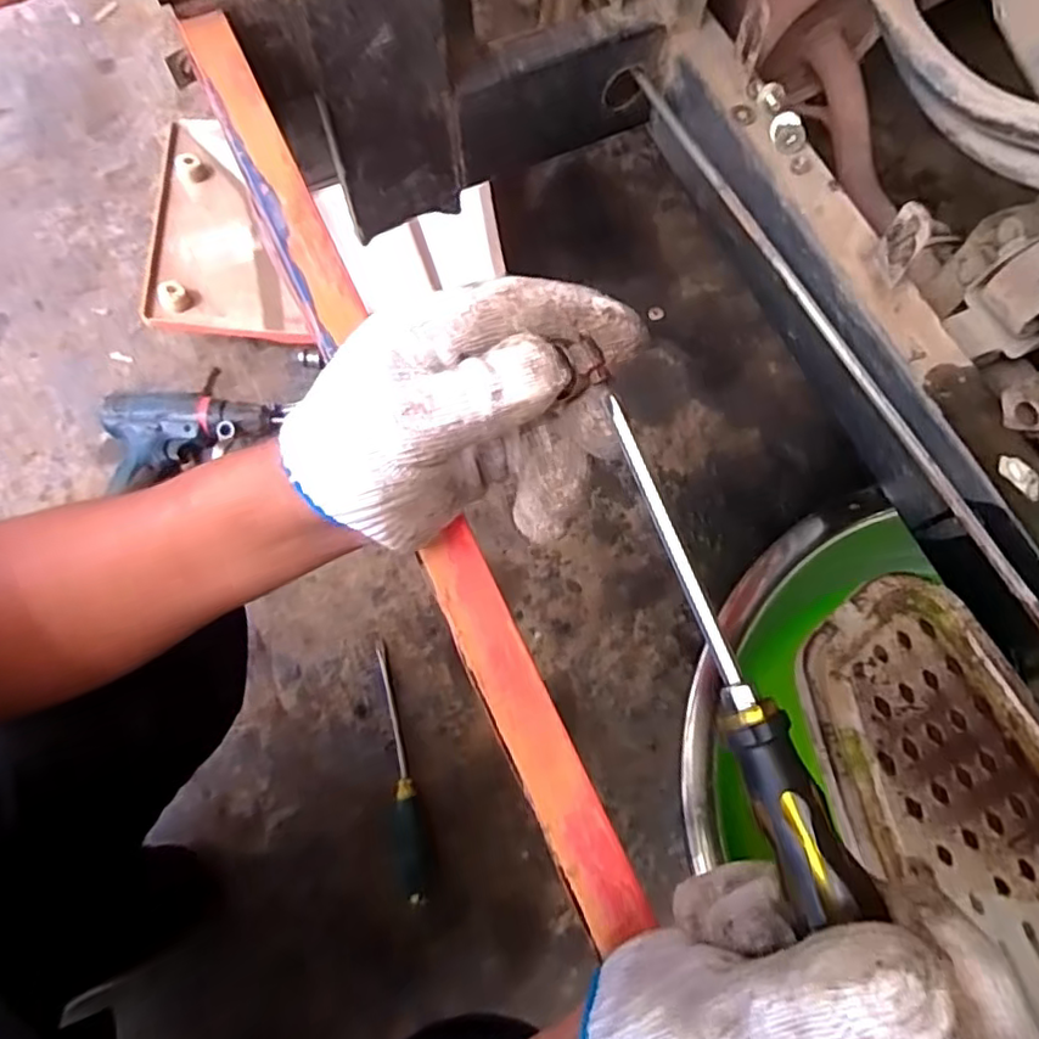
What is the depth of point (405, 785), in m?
0.698
